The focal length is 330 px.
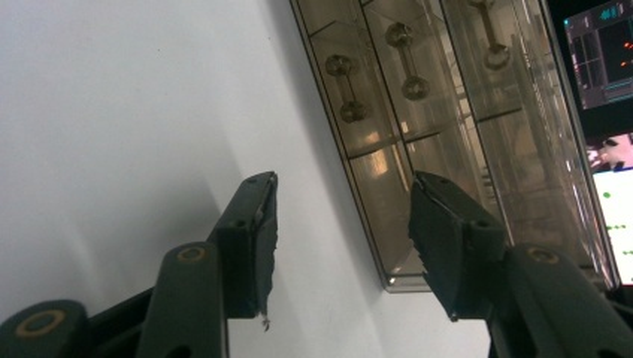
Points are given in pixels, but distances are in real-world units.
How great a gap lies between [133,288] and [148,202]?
0.081 ft

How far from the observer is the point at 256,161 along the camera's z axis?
0.440 feet

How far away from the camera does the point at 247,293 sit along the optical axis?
0.237 feet

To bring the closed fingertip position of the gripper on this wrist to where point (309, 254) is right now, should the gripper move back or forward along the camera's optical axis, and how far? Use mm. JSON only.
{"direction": "forward", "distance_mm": 36}

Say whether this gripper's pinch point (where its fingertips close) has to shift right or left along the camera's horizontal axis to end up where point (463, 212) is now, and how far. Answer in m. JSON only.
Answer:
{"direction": "right", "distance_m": 0.026}

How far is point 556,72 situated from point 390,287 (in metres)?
0.133

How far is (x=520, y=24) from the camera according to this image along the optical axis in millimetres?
130

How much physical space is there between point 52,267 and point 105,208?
0.70 inches

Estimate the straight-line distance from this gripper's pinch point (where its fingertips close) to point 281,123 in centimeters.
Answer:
5.7

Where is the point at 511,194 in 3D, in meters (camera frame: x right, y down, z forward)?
(0.089, 0.007, 0.147)

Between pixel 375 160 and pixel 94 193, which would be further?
pixel 375 160

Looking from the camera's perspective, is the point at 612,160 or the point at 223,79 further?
the point at 612,160

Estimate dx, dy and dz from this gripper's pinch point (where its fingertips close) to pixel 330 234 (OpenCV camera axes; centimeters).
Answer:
(-0.1, 2.2, 5.1)

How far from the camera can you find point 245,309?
7.3 cm

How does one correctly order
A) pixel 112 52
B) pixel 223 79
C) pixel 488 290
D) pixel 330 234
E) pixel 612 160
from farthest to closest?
1. pixel 612 160
2. pixel 330 234
3. pixel 223 79
4. pixel 112 52
5. pixel 488 290

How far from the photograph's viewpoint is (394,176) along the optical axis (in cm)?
17.1

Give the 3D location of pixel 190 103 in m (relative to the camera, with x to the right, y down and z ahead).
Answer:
(-0.045, -0.027, 0.115)

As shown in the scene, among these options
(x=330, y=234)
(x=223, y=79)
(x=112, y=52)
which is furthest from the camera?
(x=330, y=234)

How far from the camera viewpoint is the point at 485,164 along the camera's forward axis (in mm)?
149

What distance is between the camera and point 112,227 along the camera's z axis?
87 millimetres

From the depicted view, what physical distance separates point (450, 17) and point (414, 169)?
0.233ft

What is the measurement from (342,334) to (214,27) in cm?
15.0

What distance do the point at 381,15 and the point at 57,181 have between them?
5.77 inches

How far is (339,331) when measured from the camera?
6.11 inches

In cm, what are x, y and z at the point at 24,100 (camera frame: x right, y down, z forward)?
(-7.0, -1.9, 7.8)

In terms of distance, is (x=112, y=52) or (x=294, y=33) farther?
(x=294, y=33)

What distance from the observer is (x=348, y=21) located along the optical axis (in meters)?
0.166
